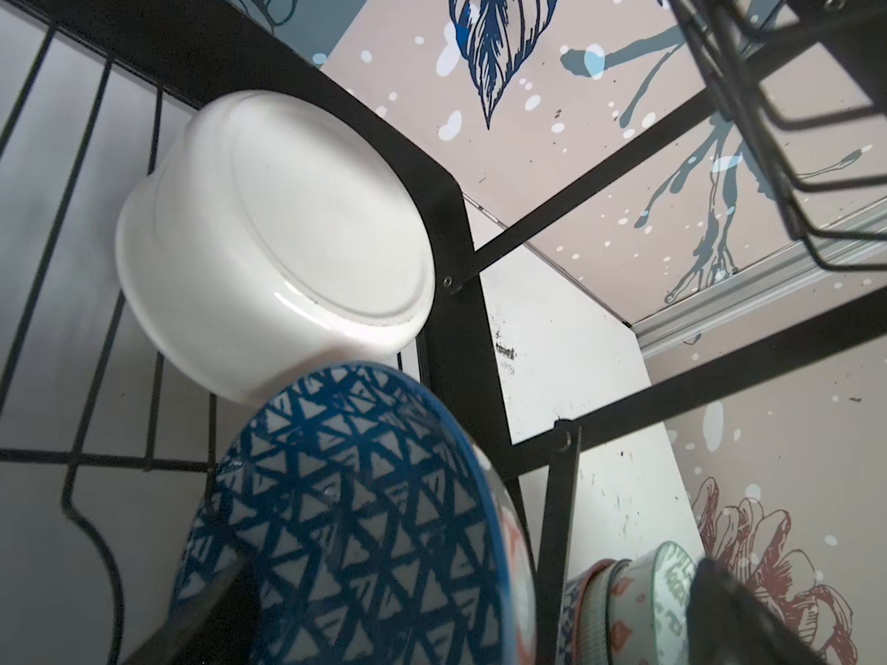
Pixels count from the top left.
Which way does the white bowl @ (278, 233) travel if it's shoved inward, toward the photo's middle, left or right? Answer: Right.
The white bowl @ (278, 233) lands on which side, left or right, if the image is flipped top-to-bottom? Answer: Left.
